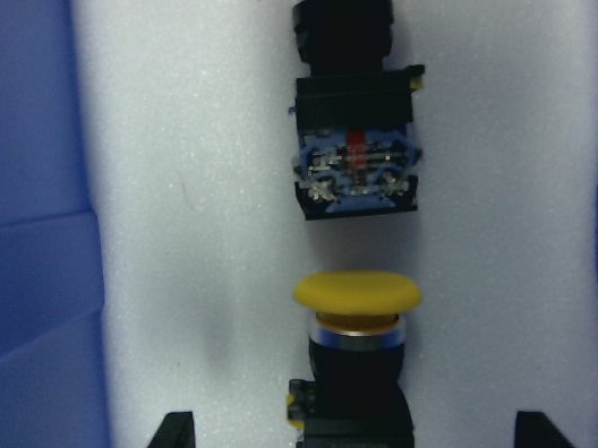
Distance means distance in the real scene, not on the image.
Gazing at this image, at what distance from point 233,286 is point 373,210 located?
60 millimetres

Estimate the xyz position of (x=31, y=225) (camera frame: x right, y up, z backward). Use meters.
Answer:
(-0.071, 0.000, -0.142)

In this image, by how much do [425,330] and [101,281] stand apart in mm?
112

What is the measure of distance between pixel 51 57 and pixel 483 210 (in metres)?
0.145

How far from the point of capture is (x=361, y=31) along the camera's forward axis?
0.144m

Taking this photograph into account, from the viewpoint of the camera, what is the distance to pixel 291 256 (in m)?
0.180

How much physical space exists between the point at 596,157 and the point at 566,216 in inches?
0.85

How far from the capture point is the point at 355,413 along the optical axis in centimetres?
15.2

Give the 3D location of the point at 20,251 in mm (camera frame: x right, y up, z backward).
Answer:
(-71, -7, -137)

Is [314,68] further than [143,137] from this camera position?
No

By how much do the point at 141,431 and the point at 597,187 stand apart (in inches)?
6.99

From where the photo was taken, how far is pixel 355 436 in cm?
15.0

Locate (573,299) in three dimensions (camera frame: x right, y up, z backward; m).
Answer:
(0.094, -0.026, -0.177)

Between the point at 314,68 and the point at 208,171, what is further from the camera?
the point at 208,171

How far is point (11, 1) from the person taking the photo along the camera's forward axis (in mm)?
144

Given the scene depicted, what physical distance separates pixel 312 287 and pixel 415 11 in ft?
0.315

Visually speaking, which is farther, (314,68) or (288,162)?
(288,162)

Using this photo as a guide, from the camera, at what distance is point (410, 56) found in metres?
0.173

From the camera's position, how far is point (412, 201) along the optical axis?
0.488 ft

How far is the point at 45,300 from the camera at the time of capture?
0.147 m

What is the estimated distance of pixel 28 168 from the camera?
146 millimetres
